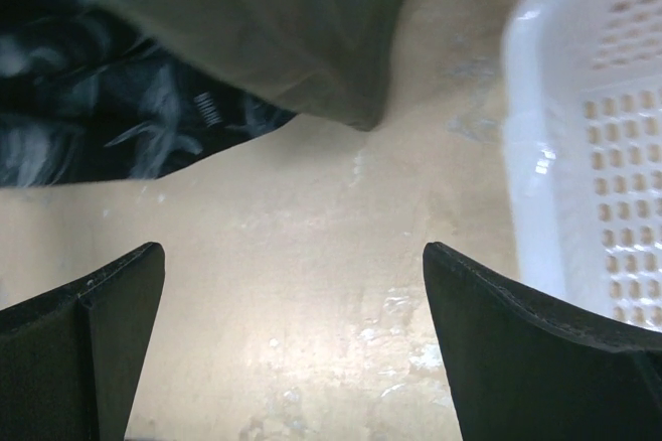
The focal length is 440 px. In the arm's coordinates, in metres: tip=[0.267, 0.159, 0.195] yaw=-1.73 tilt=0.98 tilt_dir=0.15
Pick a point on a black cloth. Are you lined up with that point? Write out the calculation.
Black cloth: pixel (24, 94)
Where the gripper would land if lowered straight down: (399, 231)
Gap right in the image: about -0.159 m
Gap up in the image: about 0.074 m
Image right, in the arm's axes = (cos(yaw), sin(yaw)) = (cos(-1.73), sin(-1.73)) = (-0.159, -0.987)
Image up, in the arm's axes = (-sin(yaw), cos(yaw)) = (0.987, -0.159)
Move = gap right * image right + gap up * image up = -0.159 * (-0.159, -0.987) + 0.074 * (0.987, -0.159) = (0.098, 0.145) m
New position = tip + move = (0.267, 0.159) + (0.098, 0.145) = (0.365, 0.304) m
Distance to move = sqrt(0.098^2 + 0.145^2) = 0.175 m
Lined up (within 0.02 m)? 0.175 >= 0.02, so no
